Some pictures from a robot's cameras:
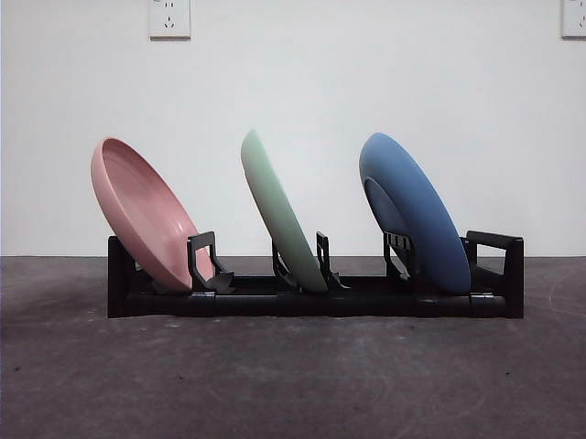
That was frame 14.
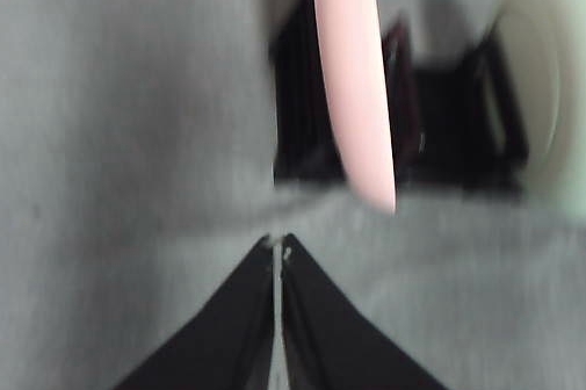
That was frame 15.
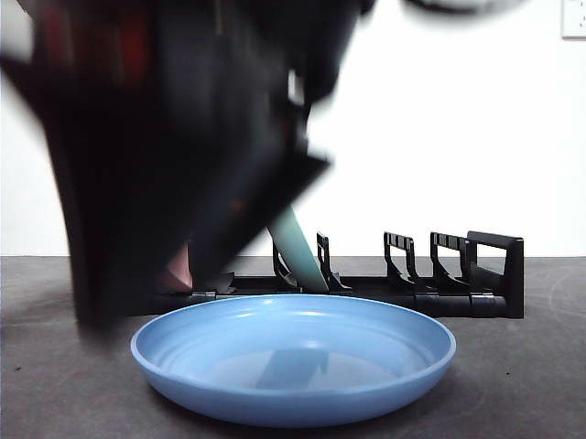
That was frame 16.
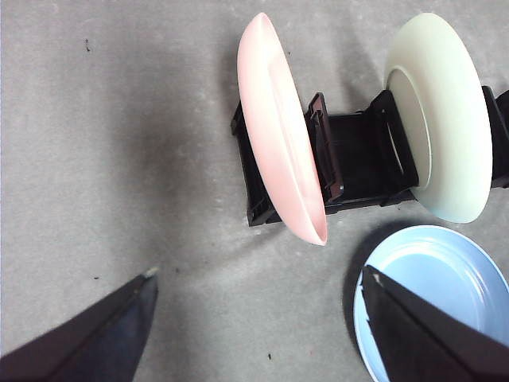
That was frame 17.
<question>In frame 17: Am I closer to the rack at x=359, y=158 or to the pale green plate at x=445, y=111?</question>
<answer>pale green plate</answer>
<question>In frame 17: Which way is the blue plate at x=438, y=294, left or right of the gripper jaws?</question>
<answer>right</answer>
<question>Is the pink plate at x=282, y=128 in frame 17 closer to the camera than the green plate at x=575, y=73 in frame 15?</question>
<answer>Yes.</answer>
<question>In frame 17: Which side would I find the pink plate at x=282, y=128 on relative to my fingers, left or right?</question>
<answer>right</answer>
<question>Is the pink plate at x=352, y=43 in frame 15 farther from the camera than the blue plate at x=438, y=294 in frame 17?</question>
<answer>No.</answer>
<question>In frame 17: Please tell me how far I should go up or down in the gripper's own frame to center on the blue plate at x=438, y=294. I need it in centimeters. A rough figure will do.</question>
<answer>down by 18</answer>
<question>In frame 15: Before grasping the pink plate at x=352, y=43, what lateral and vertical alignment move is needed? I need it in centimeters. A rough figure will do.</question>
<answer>right by 3, then up by 2</answer>
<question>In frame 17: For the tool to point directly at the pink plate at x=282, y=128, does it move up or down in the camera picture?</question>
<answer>up</answer>
